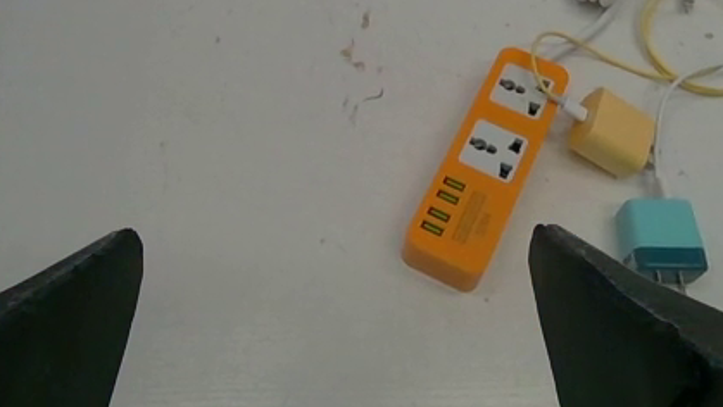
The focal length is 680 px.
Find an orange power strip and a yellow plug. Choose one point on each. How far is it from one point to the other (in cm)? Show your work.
Orange power strip: at (458, 225), depth ≈ 37.8 cm
Yellow plug: at (615, 137), depth ≈ 41.0 cm
Offset across the image ≈ 11.1 cm
Depth offset = 41.0 − 37.8 = 3.2 cm
Total distance = √(offset across the image² + depth offset²) = √(11.1² + 3.2²) = 11.6 cm
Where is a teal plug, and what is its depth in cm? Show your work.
Position in the image: (658, 228)
Opposite edges: (621, 251), (700, 231)
Span in pixels = √((700 − 621)² + (251 − 231)²) = 81 px
Actual span ≈ 4.5 cm
Depth = focal length × actual span / span in pixels = 680 × 4.5 / 81 = 37.8 cm
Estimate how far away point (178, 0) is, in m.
0.499
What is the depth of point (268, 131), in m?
0.442
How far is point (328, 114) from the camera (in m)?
0.450
